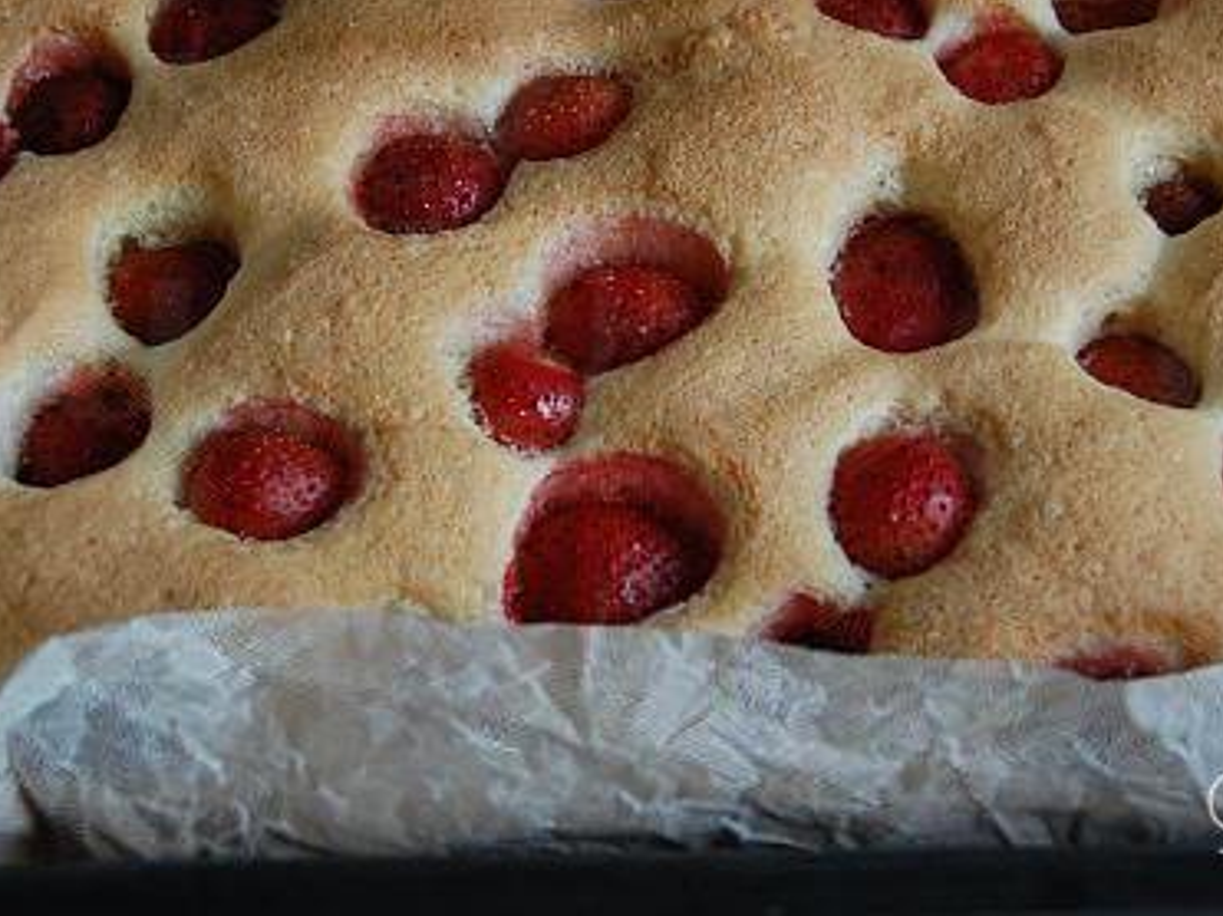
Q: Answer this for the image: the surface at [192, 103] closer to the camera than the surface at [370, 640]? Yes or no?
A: No.
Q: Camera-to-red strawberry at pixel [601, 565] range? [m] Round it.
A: 0.51
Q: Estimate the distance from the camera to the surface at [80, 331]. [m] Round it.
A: 0.54
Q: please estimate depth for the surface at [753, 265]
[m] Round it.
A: 0.54
